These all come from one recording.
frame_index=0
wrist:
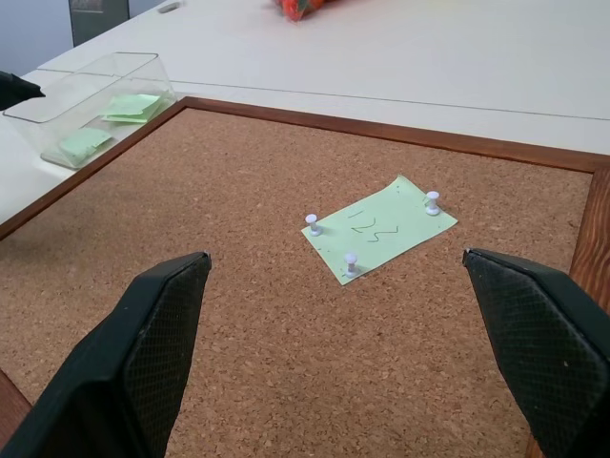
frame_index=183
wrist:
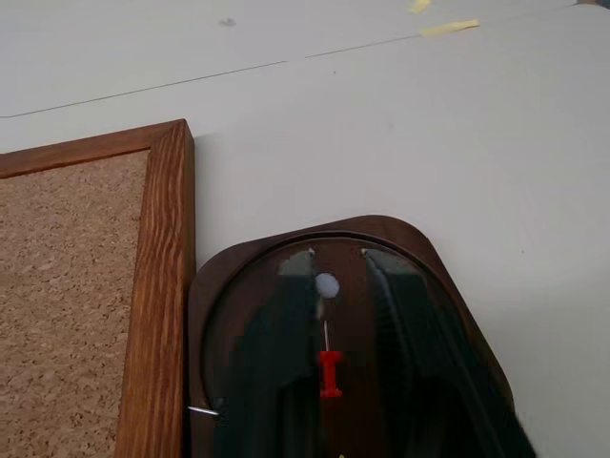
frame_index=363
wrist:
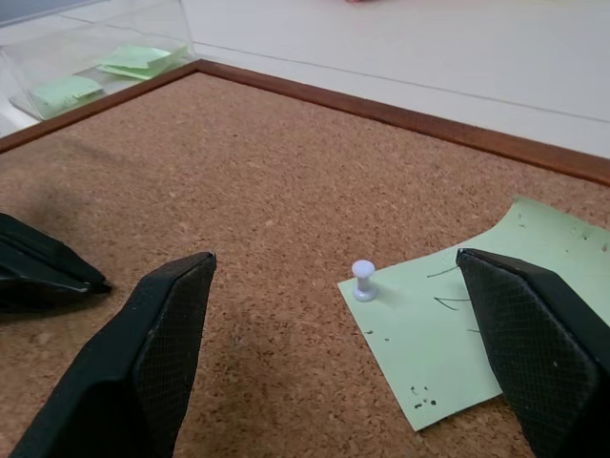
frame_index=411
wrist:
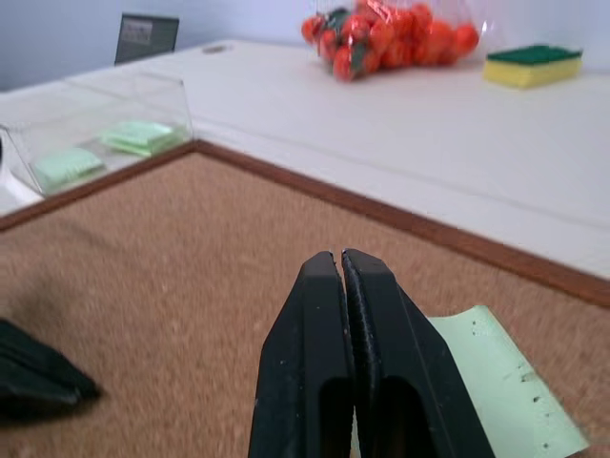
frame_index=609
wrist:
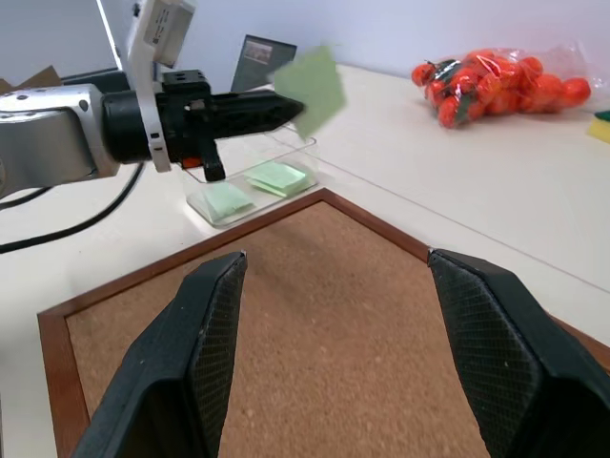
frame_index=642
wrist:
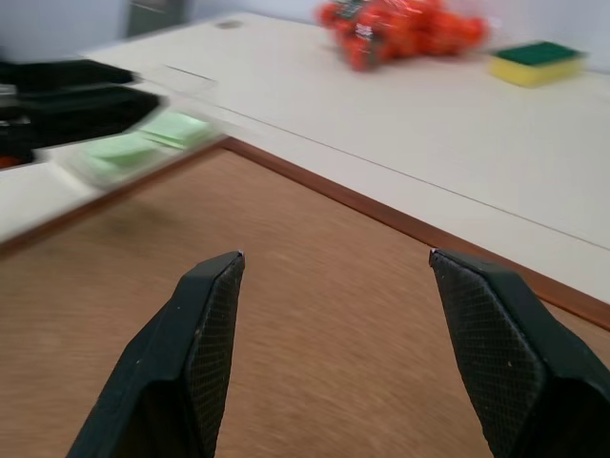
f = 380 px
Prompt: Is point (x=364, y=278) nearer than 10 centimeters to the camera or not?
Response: No

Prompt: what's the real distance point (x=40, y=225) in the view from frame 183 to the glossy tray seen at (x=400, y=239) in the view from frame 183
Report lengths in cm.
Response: 14.8 centimeters

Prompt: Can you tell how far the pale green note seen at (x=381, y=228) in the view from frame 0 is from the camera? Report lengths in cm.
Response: 21.5 centimeters

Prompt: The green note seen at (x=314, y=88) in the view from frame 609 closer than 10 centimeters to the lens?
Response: No

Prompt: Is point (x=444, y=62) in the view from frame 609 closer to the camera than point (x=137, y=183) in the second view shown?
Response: No

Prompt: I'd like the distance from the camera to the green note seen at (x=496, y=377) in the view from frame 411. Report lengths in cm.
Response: 12.5 centimeters

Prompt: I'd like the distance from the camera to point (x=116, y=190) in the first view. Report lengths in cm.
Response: 30.5 centimeters

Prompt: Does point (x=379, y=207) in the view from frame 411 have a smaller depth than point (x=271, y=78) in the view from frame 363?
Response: Yes

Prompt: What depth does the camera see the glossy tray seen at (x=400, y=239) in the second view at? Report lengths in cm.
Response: 12.8 centimeters

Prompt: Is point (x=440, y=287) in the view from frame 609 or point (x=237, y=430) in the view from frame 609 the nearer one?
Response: Point (x=440, y=287) in the view from frame 609

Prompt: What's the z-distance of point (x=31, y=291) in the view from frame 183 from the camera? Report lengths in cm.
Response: 13.7 centimeters

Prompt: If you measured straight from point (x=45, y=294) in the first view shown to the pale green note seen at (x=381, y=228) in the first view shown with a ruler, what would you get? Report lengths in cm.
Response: 21.3 centimeters

